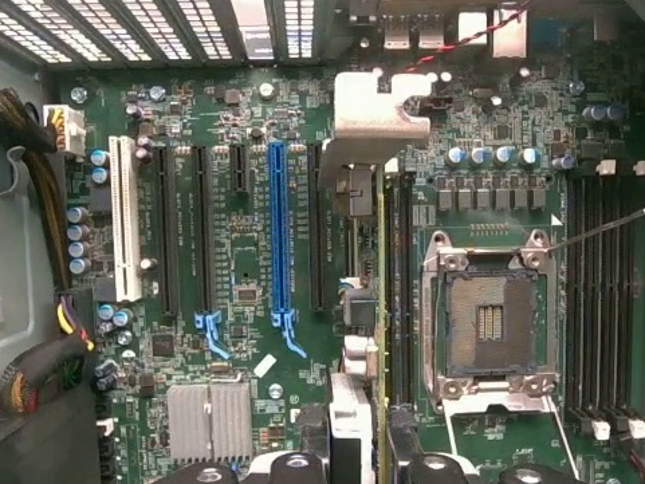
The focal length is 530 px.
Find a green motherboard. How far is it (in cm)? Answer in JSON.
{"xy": [232, 278], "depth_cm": 29.0}
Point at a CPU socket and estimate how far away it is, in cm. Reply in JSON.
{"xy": [487, 315], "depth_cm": 29.5}
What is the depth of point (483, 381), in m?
0.296
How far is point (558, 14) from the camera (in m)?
0.270
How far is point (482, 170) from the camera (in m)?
0.290
